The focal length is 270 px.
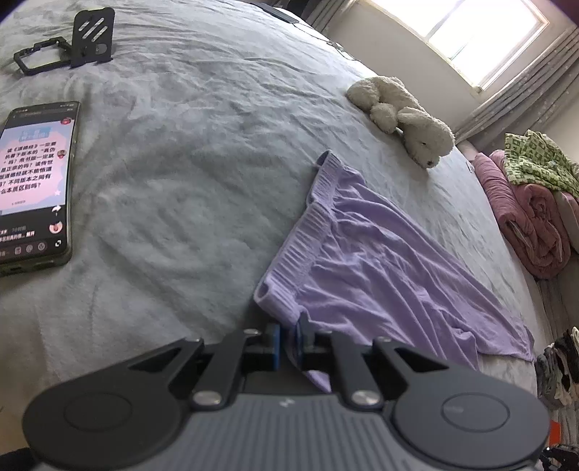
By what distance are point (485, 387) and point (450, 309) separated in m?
0.270

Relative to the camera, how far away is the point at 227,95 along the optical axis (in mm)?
278

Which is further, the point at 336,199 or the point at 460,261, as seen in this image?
the point at 460,261

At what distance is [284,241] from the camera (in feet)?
0.665

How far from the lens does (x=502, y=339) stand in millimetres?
346

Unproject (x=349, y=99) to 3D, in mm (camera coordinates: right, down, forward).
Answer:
(145, -356, 536)

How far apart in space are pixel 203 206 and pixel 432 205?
42.7 cm

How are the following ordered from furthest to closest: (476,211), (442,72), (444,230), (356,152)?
(442,72), (476,211), (444,230), (356,152)

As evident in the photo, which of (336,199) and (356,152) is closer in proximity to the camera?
(336,199)

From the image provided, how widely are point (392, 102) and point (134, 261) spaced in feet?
2.112

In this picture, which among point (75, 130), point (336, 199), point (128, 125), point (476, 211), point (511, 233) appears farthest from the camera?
point (511, 233)

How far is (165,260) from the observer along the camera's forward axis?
0.149m

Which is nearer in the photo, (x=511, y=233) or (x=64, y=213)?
(x=64, y=213)

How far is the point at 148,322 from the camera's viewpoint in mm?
126

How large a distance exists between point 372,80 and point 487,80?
7.352 feet

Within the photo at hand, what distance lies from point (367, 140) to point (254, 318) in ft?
1.281

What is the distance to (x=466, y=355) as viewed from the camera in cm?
25.3

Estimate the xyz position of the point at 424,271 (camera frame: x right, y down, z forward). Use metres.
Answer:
(0.154, 0.018, 0.275)

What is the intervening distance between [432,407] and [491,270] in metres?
0.617

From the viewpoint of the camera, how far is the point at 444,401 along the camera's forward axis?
0.055 metres

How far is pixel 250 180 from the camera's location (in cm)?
22.1

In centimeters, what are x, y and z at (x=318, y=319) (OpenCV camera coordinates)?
(2.1, 4.1, 16.9)

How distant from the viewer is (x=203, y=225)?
17.6 cm
